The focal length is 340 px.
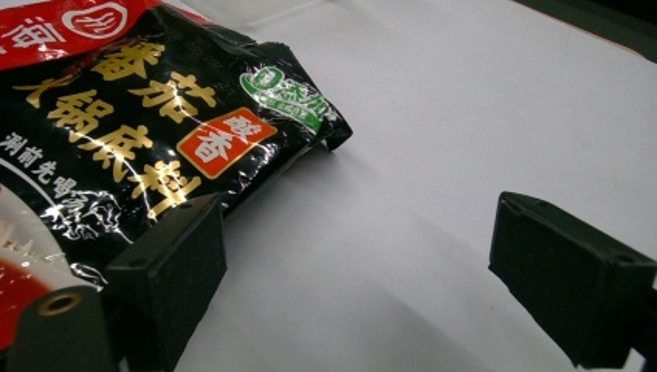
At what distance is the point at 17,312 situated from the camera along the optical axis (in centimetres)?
7.5

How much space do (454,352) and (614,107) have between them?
0.229 metres

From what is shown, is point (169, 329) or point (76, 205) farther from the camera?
point (76, 205)

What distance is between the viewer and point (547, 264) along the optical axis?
7.5 centimetres

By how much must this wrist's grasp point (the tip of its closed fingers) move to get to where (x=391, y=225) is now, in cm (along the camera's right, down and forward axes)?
(1.8, 1.0, 2.9)

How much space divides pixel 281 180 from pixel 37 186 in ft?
0.265

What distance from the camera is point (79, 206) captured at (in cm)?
9.4

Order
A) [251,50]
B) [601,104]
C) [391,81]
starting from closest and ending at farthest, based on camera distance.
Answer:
[251,50], [391,81], [601,104]

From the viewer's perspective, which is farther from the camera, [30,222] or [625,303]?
[30,222]

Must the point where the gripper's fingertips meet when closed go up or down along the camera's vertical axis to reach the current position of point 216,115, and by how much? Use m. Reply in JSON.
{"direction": "up", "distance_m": 0.031}

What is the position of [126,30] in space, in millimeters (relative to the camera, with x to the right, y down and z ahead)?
(-87, -67, 145)

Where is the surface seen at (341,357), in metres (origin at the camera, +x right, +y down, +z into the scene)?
(0.004, 0.054, 0.106)

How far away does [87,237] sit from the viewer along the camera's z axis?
9.2 centimetres

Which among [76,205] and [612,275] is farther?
[76,205]

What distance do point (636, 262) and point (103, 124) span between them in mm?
138

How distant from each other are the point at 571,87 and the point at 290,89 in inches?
8.86

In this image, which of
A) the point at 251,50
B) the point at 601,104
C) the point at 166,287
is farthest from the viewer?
the point at 601,104

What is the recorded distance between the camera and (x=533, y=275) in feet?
0.259

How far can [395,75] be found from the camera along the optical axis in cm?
21.5

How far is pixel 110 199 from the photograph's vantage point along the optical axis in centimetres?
9.6

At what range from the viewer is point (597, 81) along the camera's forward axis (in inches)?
10.13

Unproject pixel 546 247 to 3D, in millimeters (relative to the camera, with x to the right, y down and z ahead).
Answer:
(49, 14, 75)

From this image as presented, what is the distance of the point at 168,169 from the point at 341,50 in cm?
16.0

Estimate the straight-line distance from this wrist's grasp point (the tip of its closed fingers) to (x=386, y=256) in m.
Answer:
0.031

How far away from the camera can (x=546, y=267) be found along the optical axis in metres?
0.075

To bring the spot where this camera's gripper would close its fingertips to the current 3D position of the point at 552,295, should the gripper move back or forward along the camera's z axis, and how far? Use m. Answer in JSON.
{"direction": "back", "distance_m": 0.039}
